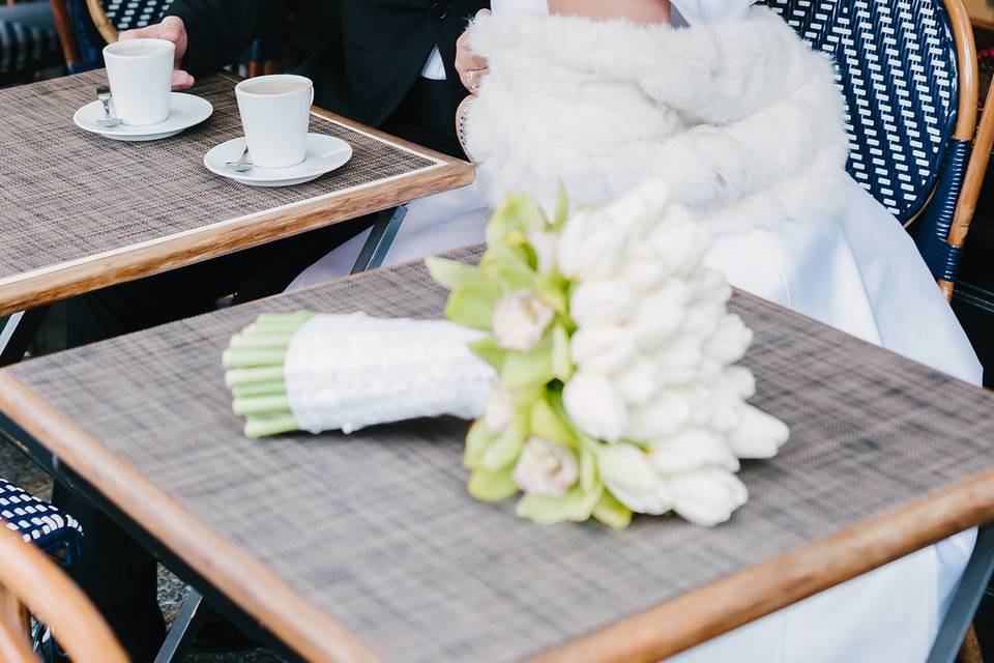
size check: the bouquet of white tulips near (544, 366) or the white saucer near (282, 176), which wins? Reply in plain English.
bigger is the bouquet of white tulips
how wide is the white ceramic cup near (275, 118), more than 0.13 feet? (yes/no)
yes
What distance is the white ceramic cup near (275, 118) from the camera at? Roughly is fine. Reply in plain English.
It's 6 feet away.
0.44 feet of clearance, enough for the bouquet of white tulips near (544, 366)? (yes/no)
no
